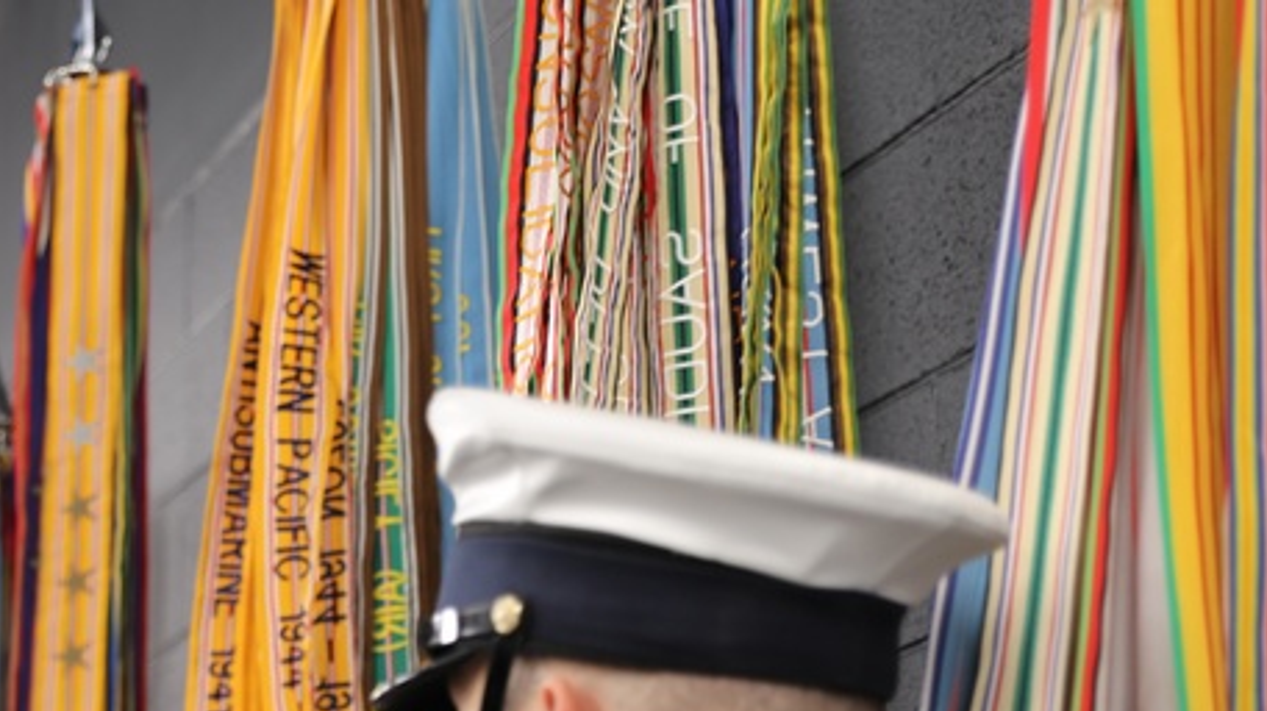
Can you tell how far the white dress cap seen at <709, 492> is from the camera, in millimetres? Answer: 1925 millimetres.
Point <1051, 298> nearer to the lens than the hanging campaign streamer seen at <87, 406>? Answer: Yes.
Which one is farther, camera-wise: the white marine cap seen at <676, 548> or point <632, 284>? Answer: Point <632, 284>.
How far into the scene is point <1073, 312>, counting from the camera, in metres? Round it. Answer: 2.20 metres.
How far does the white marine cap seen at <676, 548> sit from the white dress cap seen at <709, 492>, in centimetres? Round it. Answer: 3 centimetres.
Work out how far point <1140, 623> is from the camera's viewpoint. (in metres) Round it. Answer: 2.15 metres.
